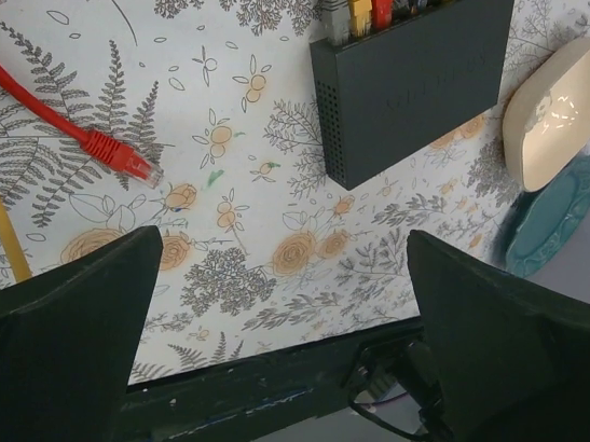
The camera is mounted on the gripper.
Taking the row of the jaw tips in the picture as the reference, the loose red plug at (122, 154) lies above it.
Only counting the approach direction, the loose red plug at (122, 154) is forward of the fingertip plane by 63 millimetres.
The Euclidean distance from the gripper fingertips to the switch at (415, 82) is 177 millimetres.
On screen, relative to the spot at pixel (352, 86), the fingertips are lower.
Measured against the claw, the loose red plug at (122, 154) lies left.
